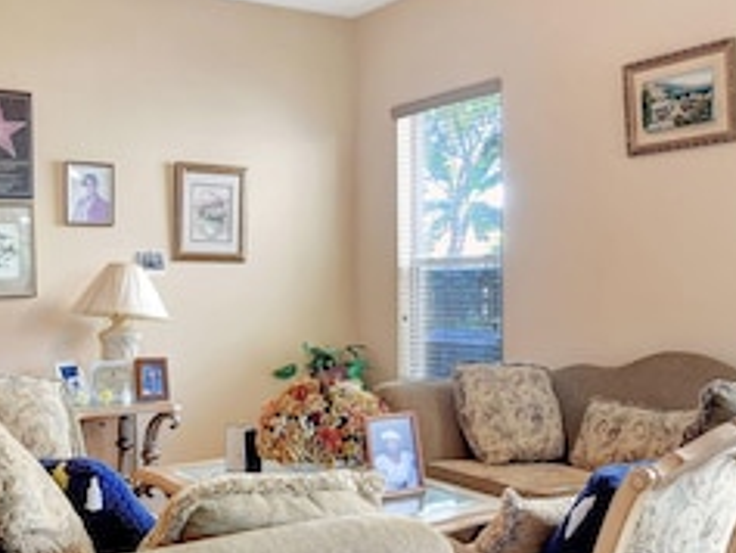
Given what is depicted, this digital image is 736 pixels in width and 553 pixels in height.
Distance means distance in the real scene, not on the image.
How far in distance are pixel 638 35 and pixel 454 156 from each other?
1284 millimetres

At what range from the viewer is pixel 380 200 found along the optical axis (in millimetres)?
5501

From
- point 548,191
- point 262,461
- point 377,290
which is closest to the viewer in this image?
point 262,461

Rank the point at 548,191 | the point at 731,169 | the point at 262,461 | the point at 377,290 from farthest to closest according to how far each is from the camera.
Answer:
the point at 377,290 → the point at 548,191 → the point at 731,169 → the point at 262,461

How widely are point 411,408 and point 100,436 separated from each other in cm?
159

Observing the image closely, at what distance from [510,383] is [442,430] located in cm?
37

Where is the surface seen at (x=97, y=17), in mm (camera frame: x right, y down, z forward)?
(-1497, -1427, 4618)

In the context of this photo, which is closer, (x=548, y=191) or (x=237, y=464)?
(x=237, y=464)

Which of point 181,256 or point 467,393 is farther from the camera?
point 181,256

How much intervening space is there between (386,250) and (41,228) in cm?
209

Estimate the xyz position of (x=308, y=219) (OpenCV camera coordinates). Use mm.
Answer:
(-400, -363, 5478)

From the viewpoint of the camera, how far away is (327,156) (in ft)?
18.3

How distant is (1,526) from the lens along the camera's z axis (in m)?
1.54

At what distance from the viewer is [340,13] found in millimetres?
5570

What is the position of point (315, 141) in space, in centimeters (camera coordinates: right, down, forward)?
(-36, -85, 551)

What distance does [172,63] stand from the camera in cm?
489

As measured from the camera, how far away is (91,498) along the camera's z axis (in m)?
2.00

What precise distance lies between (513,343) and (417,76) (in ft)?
5.48

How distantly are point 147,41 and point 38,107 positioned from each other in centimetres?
76

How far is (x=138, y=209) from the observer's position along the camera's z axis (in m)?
4.75

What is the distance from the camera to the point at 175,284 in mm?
4896

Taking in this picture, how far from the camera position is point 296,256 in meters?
5.42
